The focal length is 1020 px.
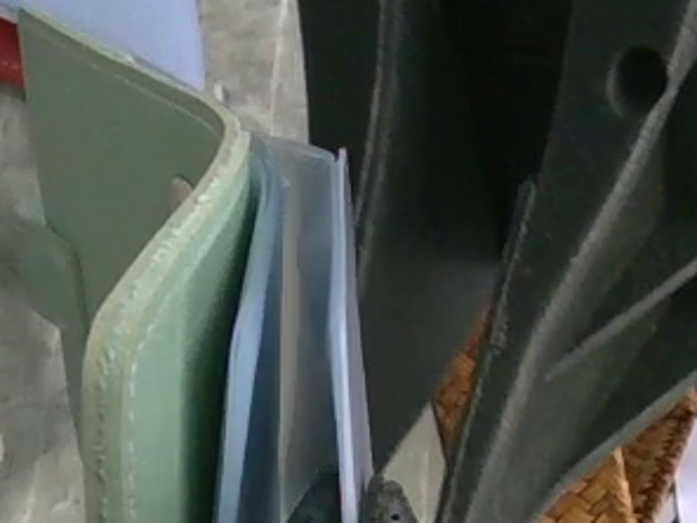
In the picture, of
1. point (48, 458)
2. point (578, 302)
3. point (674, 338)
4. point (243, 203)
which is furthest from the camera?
point (48, 458)

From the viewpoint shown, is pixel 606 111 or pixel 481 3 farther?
pixel 481 3

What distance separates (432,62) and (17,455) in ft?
0.461

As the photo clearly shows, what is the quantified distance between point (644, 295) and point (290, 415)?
6.5cm

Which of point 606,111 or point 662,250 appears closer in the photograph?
point 606,111

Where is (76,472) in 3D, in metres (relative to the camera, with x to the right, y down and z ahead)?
(-0.068, 0.053, 0.256)

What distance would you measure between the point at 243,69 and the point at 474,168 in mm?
178

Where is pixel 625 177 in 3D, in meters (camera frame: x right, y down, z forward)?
(0.039, -0.012, 0.143)

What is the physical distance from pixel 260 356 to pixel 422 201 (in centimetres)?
5.8

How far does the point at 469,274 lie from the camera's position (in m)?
0.188

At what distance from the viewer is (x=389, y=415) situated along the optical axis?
0.175m

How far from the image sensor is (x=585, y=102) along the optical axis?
5.62 inches

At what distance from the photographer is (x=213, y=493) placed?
4.76 inches

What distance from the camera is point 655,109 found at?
0.140 meters

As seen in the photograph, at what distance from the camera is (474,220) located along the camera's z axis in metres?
0.186

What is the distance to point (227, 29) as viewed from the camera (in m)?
0.342

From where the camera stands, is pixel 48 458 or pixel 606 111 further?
pixel 48 458

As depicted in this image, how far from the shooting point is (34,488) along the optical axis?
24.4cm

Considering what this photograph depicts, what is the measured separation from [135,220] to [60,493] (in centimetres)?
11.4

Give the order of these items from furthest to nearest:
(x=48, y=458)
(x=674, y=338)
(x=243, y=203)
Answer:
(x=48, y=458)
(x=674, y=338)
(x=243, y=203)

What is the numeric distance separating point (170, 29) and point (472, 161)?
0.458 feet

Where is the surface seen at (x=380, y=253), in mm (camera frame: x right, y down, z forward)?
(5, -1, 164)

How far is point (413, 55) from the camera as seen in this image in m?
0.164
